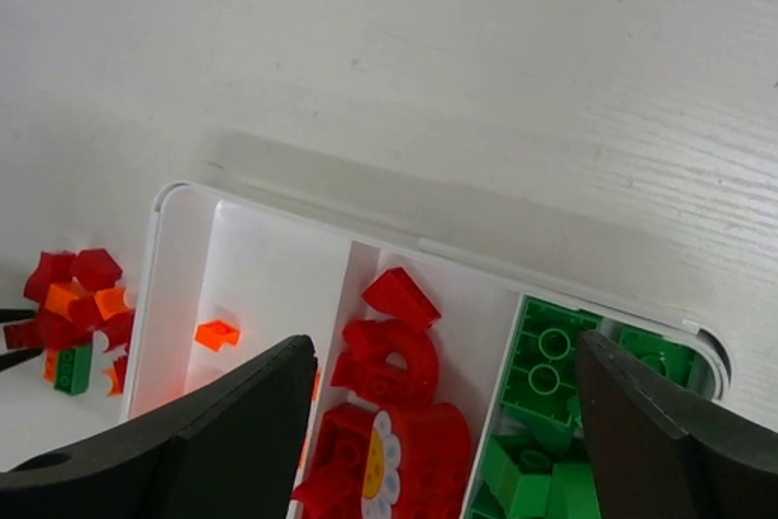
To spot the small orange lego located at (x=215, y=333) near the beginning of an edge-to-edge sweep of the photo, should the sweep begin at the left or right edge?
left

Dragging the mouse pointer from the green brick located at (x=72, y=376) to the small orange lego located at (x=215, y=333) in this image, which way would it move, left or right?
right

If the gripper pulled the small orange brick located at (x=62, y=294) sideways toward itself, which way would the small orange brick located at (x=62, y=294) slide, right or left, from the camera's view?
right

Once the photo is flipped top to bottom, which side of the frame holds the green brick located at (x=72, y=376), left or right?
left

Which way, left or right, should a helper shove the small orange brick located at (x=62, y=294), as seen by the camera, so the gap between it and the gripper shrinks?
right

